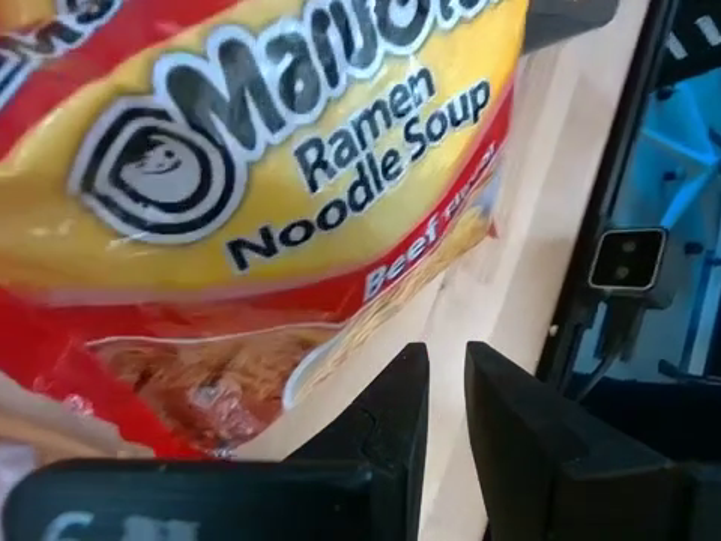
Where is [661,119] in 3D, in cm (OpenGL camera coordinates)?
(115.4, 57.9, -177.2)

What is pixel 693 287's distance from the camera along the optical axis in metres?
1.944

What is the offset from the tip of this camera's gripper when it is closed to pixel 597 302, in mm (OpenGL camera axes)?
(139, -1, -203)

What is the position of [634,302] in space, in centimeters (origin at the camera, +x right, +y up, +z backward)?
(16.9, -2.0, -28.7)

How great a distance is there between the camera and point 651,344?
1.761 meters

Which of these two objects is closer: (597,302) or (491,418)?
(491,418)

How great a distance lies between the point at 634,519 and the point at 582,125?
0.345 meters

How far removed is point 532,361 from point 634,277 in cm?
8.2

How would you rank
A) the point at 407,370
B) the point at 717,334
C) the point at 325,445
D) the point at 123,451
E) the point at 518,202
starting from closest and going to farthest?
the point at 325,445 → the point at 407,370 → the point at 123,451 → the point at 518,202 → the point at 717,334

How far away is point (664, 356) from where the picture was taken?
5.932 feet

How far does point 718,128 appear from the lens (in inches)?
78.28

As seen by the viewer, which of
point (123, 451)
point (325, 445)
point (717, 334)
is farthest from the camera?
point (717, 334)

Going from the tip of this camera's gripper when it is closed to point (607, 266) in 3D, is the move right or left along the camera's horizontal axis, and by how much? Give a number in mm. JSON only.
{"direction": "right", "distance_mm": 142}

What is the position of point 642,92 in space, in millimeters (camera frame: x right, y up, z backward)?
(222, 141, -366)

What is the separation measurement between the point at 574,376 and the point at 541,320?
0.043 meters

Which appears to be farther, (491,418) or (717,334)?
(717,334)

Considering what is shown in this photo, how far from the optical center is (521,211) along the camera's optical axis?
0.991ft

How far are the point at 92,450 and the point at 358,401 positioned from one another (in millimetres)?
146

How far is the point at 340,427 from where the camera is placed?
0.218ft

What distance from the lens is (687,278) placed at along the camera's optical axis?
6.272 ft

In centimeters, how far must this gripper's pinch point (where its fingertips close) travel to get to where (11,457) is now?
13.2

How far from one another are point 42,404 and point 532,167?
0.283 meters

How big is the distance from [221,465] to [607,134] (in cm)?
38.5

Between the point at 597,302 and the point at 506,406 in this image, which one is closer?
the point at 506,406

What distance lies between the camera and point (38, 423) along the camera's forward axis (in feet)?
0.580

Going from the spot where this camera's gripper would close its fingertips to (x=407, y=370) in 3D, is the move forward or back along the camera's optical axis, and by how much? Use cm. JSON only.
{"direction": "back", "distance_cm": 2.1}

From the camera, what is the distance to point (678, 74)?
24.61 inches
